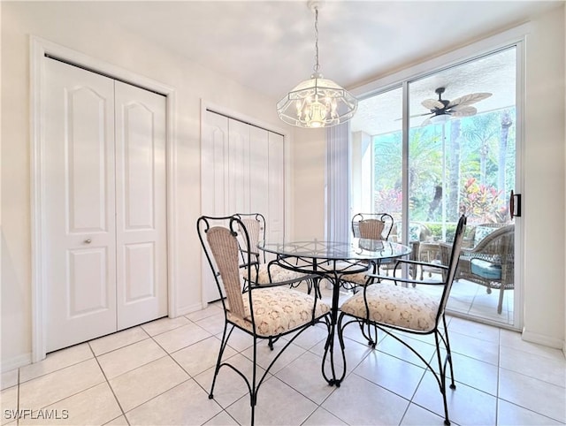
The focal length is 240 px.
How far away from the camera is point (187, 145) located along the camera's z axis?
8.36 feet

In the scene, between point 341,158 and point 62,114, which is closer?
point 62,114

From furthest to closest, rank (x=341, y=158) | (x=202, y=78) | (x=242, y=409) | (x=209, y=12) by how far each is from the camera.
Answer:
(x=341, y=158) → (x=202, y=78) → (x=209, y=12) → (x=242, y=409)

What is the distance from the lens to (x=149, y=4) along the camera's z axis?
1905mm

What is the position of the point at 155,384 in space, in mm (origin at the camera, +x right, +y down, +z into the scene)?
(-790, 1064, 1505)

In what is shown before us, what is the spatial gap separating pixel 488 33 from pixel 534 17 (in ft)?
0.97

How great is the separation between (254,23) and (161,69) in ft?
3.33

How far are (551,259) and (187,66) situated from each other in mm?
3746

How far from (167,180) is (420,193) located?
271cm

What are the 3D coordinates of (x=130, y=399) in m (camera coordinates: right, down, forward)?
(-0.87, 1.06, 1.38)

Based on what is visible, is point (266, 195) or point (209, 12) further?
point (266, 195)

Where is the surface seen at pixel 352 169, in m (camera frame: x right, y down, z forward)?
(1.02, -0.64, 3.58)

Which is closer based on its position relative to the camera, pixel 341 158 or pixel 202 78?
pixel 202 78

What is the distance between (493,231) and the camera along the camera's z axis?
2316 mm

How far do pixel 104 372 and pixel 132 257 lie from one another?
919 millimetres

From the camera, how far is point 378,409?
1.31 meters

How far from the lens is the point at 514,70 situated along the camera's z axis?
221cm

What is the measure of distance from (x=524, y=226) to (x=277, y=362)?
2.31 m

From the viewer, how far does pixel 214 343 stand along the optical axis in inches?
78.0

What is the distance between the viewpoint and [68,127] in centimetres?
190

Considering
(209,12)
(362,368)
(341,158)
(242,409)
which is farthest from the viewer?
(341,158)

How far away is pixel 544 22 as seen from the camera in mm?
1981

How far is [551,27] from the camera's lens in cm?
196
